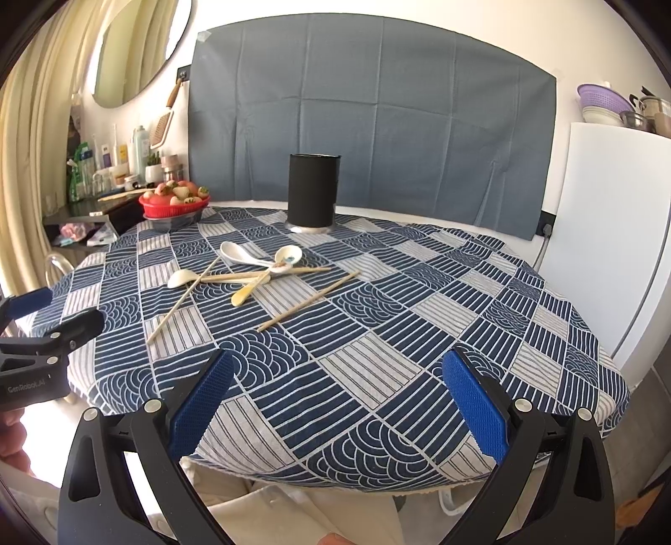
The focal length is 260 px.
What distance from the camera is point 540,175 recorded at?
57.8cm

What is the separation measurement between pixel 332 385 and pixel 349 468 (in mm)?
78

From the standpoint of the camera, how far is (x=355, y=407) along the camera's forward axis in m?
0.191

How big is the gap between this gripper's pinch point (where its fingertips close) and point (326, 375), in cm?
10.3

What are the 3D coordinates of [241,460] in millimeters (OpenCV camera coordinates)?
(-65, 128, 140)

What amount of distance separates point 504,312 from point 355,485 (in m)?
0.320

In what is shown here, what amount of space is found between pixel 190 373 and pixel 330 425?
0.437 ft

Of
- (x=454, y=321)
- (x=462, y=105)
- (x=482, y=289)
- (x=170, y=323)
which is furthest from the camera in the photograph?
(x=462, y=105)

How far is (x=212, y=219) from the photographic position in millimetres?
559

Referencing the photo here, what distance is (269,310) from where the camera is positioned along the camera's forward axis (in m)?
0.294

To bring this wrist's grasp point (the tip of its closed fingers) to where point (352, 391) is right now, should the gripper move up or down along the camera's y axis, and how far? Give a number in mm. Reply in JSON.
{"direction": "down", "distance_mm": 60}

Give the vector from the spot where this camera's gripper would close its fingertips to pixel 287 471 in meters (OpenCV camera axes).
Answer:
(-0.034, 0.096, 0.009)

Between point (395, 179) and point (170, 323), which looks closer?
point (170, 323)

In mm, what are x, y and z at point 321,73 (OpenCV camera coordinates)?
(-37, -556, 532)

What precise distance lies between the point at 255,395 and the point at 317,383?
55 mm

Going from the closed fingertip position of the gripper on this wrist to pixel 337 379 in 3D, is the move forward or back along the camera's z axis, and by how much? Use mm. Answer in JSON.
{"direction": "forward", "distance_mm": 88}

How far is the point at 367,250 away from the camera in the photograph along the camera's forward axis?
474 mm

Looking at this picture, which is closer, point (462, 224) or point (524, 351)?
point (524, 351)

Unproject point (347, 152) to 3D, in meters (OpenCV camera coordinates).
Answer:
(0.035, -0.343, 0.640)

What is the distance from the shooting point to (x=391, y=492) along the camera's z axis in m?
0.134

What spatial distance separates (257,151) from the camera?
0.655m

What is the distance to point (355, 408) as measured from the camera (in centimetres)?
19.0

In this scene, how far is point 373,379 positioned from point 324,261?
24.0 centimetres

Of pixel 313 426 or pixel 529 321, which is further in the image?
pixel 529 321

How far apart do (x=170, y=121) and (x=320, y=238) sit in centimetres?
58.5

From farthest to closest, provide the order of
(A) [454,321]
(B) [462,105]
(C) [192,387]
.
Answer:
(B) [462,105], (A) [454,321], (C) [192,387]

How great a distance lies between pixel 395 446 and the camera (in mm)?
160
